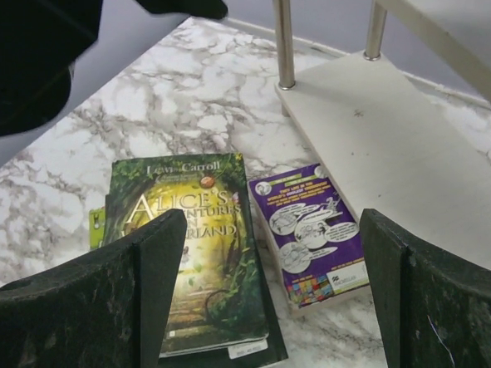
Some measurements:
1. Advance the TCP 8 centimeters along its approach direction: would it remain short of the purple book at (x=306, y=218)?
yes
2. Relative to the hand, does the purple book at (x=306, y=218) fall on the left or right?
Right, no doubt.
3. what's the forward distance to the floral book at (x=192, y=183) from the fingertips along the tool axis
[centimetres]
Close to 17.2 centimeters.
